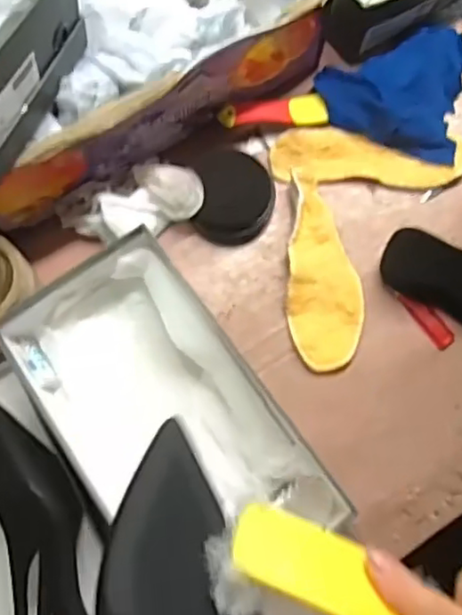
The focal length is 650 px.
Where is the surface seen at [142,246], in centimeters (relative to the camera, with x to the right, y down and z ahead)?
(-8.0, -5.7, 59.1)

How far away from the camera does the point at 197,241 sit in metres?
0.650

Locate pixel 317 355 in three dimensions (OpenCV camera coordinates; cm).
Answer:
(8.3, 4.4, 62.4)

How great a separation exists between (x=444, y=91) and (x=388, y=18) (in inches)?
3.96

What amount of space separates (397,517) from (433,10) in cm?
53.5

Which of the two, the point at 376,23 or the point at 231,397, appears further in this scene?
the point at 376,23

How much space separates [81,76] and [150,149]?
116 millimetres

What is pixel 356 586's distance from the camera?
0.343m

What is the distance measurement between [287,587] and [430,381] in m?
0.331

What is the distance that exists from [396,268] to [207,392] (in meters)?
0.219

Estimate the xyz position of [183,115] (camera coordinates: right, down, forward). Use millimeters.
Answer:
(-46, -189, 616)

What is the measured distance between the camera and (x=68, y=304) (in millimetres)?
610

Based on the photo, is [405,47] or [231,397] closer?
[231,397]

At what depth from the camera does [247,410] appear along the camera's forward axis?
1.892 ft

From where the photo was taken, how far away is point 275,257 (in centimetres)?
65.6

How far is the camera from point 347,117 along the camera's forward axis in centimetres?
65.2

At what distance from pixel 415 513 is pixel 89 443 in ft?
0.975

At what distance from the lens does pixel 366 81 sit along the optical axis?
65.5cm

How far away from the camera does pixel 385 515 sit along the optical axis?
59.2 centimetres

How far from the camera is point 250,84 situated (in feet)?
2.092
